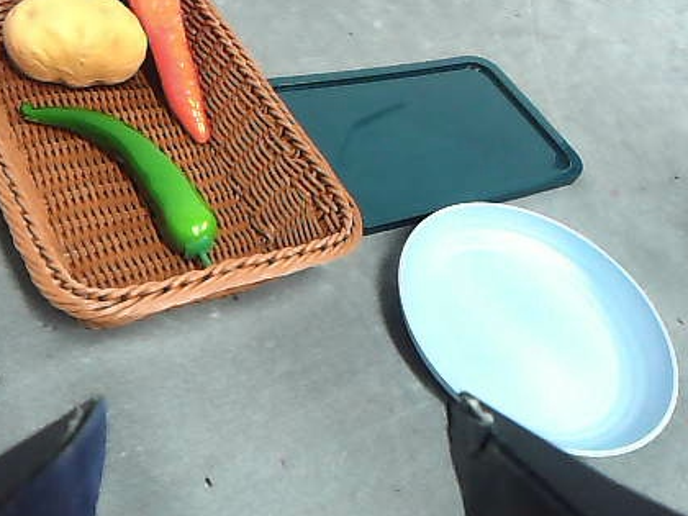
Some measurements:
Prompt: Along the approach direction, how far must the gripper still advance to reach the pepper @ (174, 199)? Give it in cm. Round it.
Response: about 32 centimetres

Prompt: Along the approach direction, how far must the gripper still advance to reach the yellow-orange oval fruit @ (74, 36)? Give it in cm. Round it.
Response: about 40 centimetres

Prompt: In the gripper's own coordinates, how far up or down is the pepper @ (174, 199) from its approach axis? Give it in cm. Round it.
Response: 4 centimetres down

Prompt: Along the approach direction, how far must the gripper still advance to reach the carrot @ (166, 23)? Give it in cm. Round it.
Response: about 43 centimetres

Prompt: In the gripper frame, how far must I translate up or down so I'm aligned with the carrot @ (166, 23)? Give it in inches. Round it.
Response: 2 inches up

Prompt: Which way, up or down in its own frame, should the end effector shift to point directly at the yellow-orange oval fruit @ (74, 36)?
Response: up

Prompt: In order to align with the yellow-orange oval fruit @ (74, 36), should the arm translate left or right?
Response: left

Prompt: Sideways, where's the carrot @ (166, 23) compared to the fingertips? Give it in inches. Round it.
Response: 3 inches to the left

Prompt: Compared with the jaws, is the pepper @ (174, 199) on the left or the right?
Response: left

